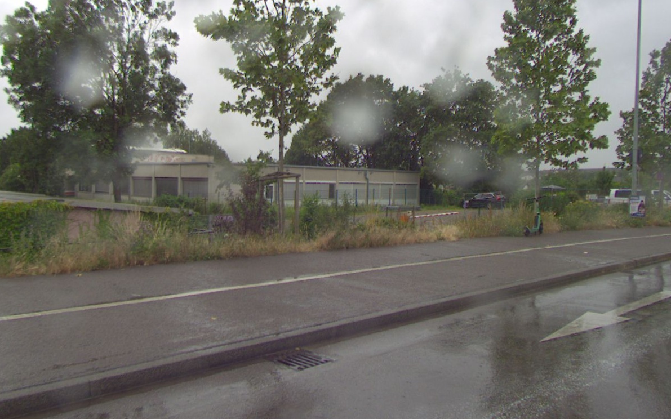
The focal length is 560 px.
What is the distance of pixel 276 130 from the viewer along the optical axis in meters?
13.0

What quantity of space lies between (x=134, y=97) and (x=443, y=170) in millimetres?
38823

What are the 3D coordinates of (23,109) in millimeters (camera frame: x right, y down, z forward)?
(-19149, -5882, 32184)

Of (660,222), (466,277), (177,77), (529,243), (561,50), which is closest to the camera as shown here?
(466,277)

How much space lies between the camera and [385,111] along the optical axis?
237 ft

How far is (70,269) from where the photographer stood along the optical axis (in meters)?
7.89

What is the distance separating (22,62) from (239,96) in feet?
75.1

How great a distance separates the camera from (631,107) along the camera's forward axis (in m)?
30.1

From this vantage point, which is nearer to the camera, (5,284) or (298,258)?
(5,284)

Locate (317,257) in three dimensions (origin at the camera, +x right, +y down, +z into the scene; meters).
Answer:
(-0.35, 0.85, 10.40)

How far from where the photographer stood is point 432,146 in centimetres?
6375

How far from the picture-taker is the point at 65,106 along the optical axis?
100ft

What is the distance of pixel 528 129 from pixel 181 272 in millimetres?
16472

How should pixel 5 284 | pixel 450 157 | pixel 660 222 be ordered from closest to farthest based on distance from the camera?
pixel 5 284
pixel 660 222
pixel 450 157

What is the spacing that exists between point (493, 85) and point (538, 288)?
60.9 m

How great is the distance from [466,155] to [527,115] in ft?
142

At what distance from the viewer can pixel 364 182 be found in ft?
199

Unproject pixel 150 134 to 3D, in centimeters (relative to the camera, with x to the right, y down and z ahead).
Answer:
(-1397, -541, 4067)

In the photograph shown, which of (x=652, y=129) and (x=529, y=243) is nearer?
(x=529, y=243)

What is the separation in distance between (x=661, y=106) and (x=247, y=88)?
84.6ft

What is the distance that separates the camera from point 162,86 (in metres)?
37.7

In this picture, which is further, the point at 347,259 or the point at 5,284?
the point at 347,259

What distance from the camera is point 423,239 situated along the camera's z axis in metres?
14.3
